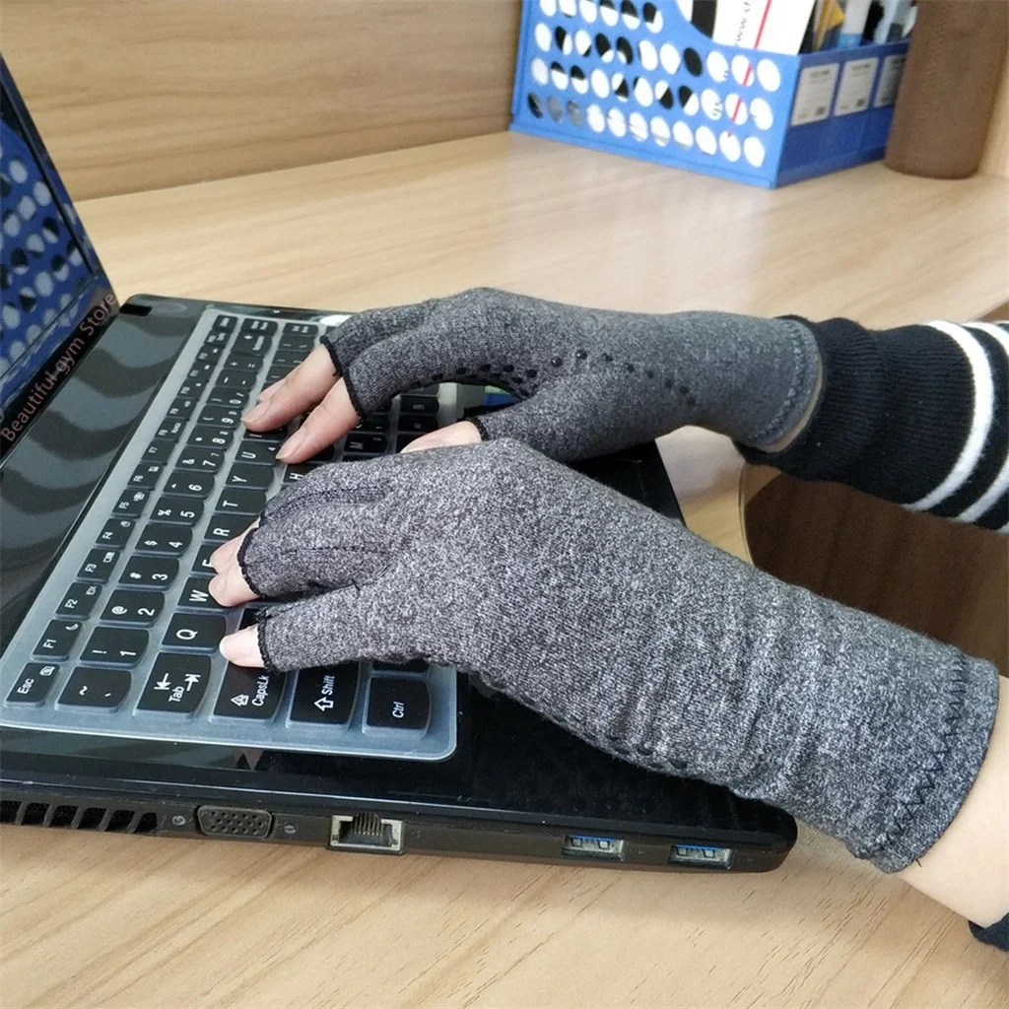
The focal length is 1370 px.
- How wide do my fingers need to spread to hold the keyboard key at (x=175, y=684)? Reply in plain English.
- I'd put it at 2.0 centimeters.
- Tell me the distance from the camera to the keyboard key at (x=175, y=684). Reply in plain English.
- Depth: 32.2 centimeters.
- Give me the depth of the gray fingerless glove at (x=628, y=635). Reply in plain English.
- Approximately 31.6 centimeters.
